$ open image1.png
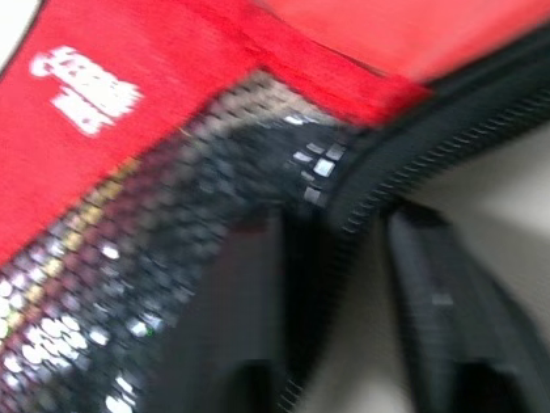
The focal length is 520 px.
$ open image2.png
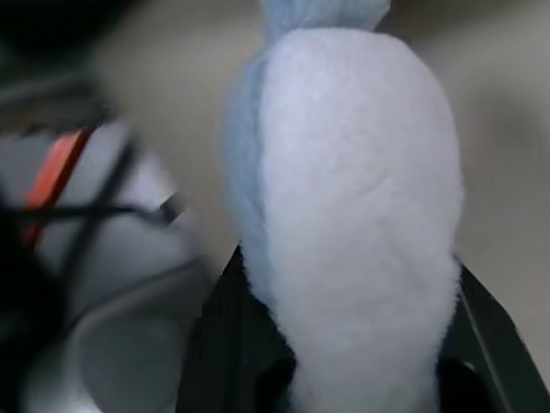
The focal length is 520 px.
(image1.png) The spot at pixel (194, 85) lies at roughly 11.2 centimetres from the camera.
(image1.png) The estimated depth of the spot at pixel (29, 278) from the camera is 11.4 centimetres.
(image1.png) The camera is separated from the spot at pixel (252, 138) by 10.1 centimetres.
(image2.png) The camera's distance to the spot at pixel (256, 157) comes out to 6.3 centimetres.
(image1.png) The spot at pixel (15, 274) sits 11.6 centimetres from the camera.
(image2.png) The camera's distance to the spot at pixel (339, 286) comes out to 6.1 centimetres.
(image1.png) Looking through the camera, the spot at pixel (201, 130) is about 10.7 centimetres away.
